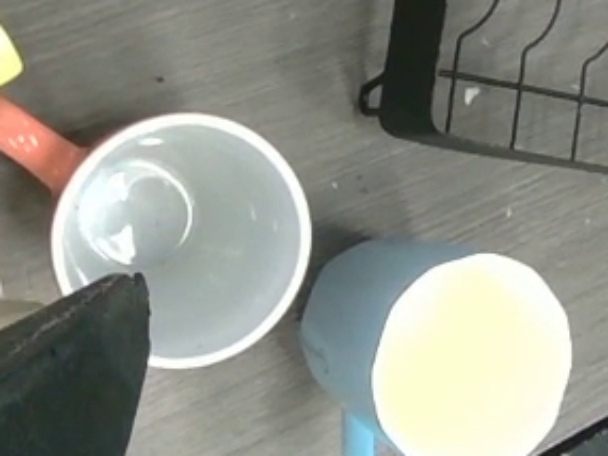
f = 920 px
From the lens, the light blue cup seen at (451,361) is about 13.0 inches away.
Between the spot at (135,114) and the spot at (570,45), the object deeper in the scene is the spot at (570,45).
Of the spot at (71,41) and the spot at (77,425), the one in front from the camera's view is the spot at (77,425).
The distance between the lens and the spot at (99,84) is 15.3 inches.
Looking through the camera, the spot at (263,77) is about 16.1 inches away.
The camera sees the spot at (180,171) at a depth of 13.3 inches.
